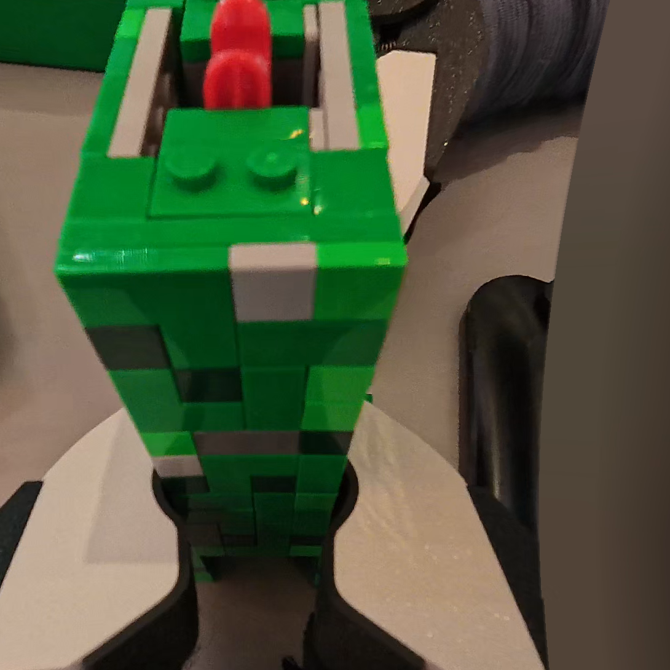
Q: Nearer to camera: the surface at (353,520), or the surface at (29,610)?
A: surface at (29,610)
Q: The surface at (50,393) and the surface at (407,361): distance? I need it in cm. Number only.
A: 15.4
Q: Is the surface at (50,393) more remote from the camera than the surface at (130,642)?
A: yes
